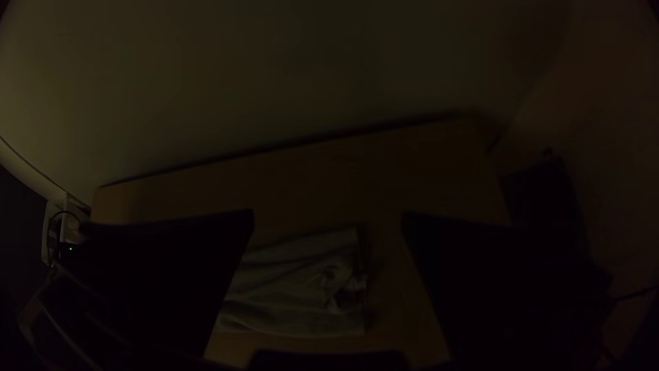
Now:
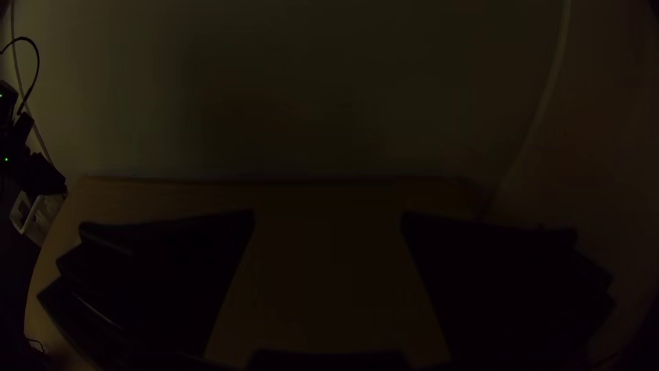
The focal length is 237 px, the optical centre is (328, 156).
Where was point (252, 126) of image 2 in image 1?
[260, 96]
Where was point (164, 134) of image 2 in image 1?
[166, 126]
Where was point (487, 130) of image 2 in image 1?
[505, 67]
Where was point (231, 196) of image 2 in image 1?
[254, 168]
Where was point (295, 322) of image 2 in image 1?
[347, 286]
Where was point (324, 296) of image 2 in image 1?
[368, 256]
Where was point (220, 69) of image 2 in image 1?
[209, 49]
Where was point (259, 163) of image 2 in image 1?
[274, 127]
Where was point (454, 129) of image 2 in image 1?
[473, 68]
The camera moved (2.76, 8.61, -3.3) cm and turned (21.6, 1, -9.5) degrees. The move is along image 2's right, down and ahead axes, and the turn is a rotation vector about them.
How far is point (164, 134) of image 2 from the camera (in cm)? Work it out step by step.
Match in image 1: (166, 126)
Lens distortion: too large to triangulate
Depth ≈ 44.5 cm
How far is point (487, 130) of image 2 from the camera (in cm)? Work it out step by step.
Match in image 1: (505, 67)
Lens distortion: too large to triangulate
Depth ≈ 46.4 cm
